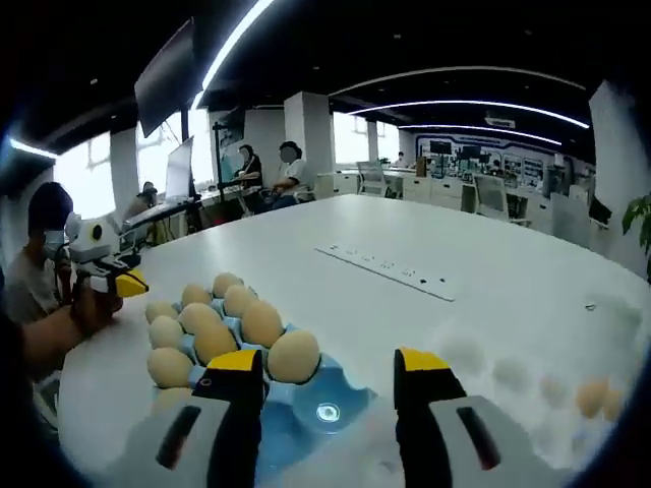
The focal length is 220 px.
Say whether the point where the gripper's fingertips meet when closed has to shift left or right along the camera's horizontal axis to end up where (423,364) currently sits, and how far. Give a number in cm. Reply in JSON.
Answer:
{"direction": "right", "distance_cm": 3.2}

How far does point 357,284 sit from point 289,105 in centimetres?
470.3

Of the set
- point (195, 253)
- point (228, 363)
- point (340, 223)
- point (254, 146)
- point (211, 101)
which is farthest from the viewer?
point (254, 146)

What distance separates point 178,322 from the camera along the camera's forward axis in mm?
171

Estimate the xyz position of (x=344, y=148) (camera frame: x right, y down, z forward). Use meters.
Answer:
(0.373, -2.569, 4.891)

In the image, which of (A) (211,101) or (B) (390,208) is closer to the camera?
(B) (390,208)

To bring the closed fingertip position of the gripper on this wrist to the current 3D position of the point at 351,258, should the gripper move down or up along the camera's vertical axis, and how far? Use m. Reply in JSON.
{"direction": "up", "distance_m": 0.043}

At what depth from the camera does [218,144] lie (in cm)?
159.6

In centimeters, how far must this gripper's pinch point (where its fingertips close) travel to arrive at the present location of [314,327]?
11.0

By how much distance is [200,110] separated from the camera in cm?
310.2

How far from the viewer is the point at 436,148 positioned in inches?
176.62

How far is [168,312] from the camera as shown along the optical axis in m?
0.182

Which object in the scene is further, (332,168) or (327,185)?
(332,168)

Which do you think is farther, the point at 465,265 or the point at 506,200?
the point at 506,200

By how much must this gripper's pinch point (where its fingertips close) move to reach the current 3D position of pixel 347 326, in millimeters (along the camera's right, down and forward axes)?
(9, 28, 100)

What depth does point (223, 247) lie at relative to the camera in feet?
1.604

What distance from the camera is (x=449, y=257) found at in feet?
1.200

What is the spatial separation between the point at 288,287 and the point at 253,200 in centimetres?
213.0

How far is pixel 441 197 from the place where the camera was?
2.152m

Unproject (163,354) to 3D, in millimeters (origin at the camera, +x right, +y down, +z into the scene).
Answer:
(-133, 82, 118)

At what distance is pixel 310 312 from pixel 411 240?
1.004ft

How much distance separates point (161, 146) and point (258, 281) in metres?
4.524

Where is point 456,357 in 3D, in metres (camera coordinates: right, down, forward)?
(0.124, 0.103, 0.165)

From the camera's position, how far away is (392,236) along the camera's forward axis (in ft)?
1.592

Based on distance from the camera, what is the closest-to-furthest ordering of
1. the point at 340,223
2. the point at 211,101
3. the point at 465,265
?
the point at 465,265
the point at 340,223
the point at 211,101

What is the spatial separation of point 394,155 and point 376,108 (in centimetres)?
163.8

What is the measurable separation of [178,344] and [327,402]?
13.9 cm
